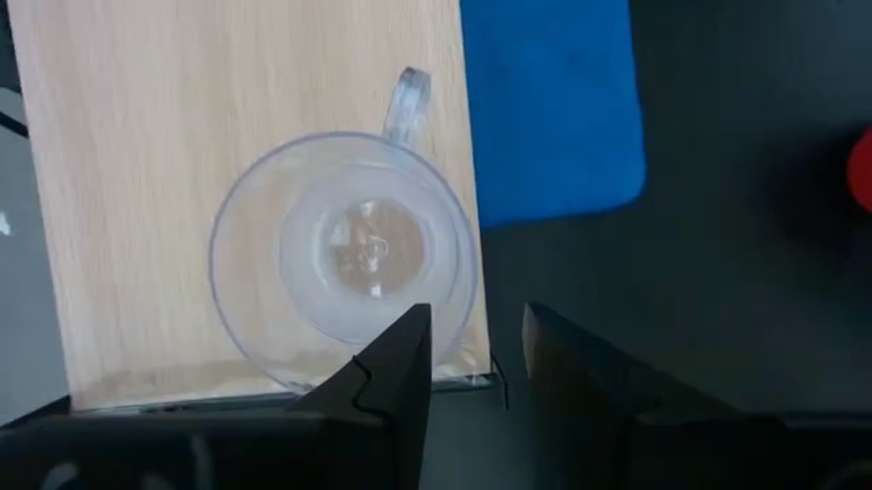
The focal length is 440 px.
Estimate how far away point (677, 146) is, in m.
0.342
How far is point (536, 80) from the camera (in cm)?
33.3
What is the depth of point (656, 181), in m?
0.343
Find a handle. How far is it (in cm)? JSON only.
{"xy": [410, 101], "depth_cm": 18.8}
